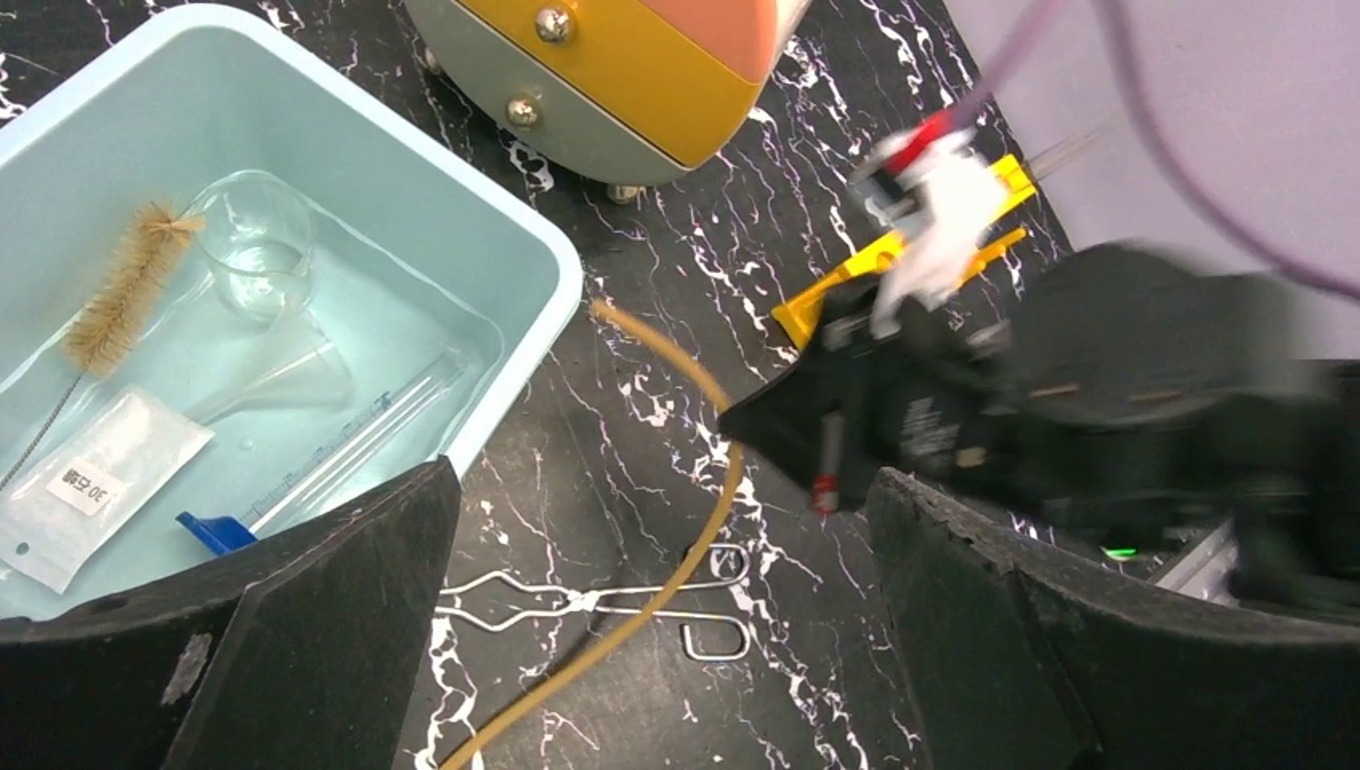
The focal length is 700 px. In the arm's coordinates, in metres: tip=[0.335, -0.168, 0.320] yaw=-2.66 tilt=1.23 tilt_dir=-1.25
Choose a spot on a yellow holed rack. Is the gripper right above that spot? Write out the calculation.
Yellow holed rack: at (796, 313)
Spot straight below the gripper: (461, 566)
Error right in the picture ~ 0.235 m
Error up in the picture ~ 0.198 m
Picture right, in the arm's axes = (cos(yaw), sin(yaw)) = (cos(-2.66), sin(-2.66)) = (-0.886, -0.463)
Picture up, in the arm's axes = (-sin(yaw), cos(yaw)) = (0.463, -0.886)
Move = error right * picture right + error up * picture up = 0.235 * (-0.886, -0.463) + 0.198 * (0.463, -0.886) = (-0.117, -0.284) m
Target = tip + move = (0.335, -0.168) + (-0.117, -0.284) = (0.218, -0.452) m
Length of the move = sqrt((-0.117)**2 + (-0.284)**2) = 0.307 m
Lined up (within 0.02 m)? 0.307 >= 0.02, so no
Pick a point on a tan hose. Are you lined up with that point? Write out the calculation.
Tan hose: at (611, 313)
Spot straight below the gripper: (461, 566)
Error right in the picture ~ 0.085 m
Error up in the picture ~ 0.174 m
Picture right, in the arm's axes = (cos(yaw), sin(yaw)) = (cos(-2.66), sin(-2.66)) = (-0.886, -0.463)
Picture up, in the arm's axes = (-sin(yaw), cos(yaw)) = (0.463, -0.886)
Move = error right * picture right + error up * picture up = 0.085 * (-0.886, -0.463) + 0.174 * (0.463, -0.886) = (0.005, -0.194) m
Target = tip + move = (0.335, -0.168) + (0.005, -0.194) = (0.340, -0.362) m
Length of the move = sqrt(0.005**2 + (-0.194)**2) = 0.194 m
Lined up (within 0.02 m)? 0.194 >= 0.02, so no
